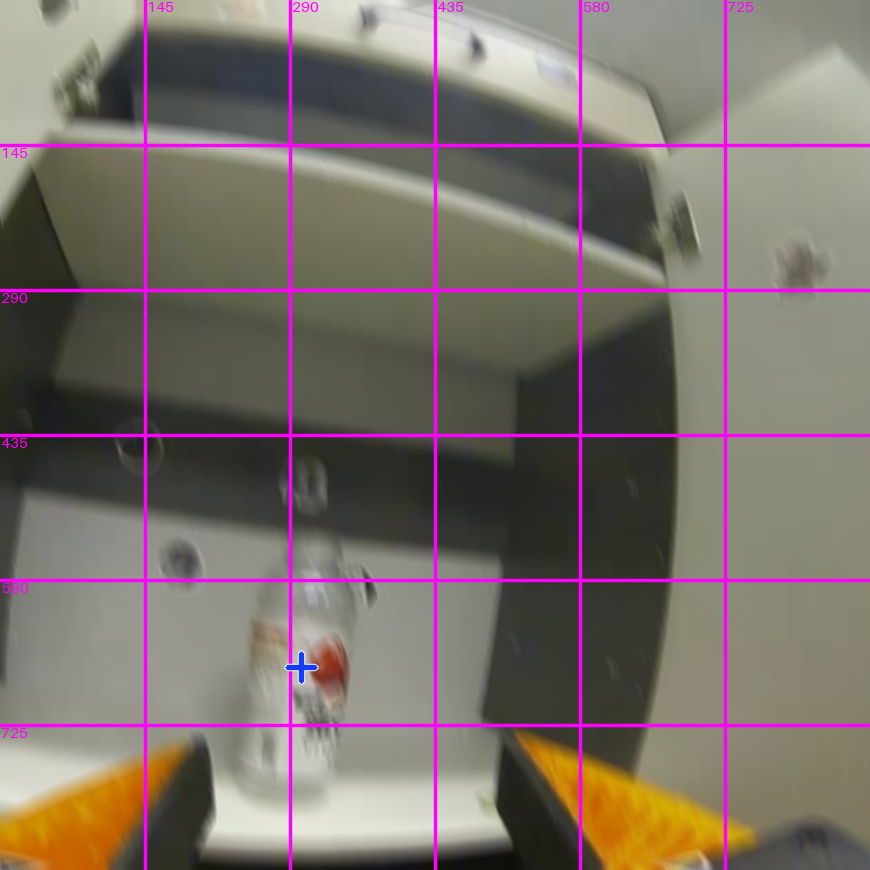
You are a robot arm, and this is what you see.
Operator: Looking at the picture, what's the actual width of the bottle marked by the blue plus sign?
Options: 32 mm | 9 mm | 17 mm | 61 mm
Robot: 61 mm
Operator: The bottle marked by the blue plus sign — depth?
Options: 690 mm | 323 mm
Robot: 323 mm
